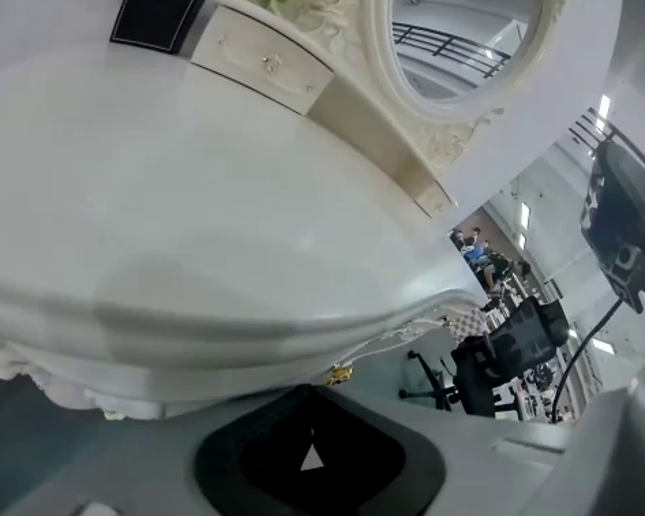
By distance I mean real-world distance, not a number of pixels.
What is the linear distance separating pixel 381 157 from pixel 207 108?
0.42 meters

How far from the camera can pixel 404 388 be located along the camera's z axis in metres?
1.10

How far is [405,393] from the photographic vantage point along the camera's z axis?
1.05 m

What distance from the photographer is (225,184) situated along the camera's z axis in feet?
0.34

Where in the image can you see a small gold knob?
[340,376]

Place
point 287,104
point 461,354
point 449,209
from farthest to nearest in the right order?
point 461,354, point 449,209, point 287,104

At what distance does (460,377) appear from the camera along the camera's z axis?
3.036ft

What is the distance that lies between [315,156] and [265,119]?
68 mm

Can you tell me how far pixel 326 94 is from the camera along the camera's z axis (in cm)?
30.2

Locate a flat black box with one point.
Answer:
(161,2)

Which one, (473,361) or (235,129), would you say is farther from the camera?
(473,361)

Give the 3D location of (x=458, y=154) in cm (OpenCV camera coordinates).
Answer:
(44.6, -34.9, 59.3)

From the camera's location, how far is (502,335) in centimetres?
99.3

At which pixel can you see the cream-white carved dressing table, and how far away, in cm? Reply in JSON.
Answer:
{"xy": [150, 186], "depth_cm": 7.1}

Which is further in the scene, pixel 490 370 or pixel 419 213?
pixel 490 370

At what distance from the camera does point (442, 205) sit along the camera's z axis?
0.59 m

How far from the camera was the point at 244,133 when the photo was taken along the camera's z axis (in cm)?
15.4

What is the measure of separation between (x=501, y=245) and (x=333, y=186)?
720.4 cm

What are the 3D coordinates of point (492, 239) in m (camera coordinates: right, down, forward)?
(5.013, -0.679, 5.203)

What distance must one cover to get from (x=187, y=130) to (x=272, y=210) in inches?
3.19
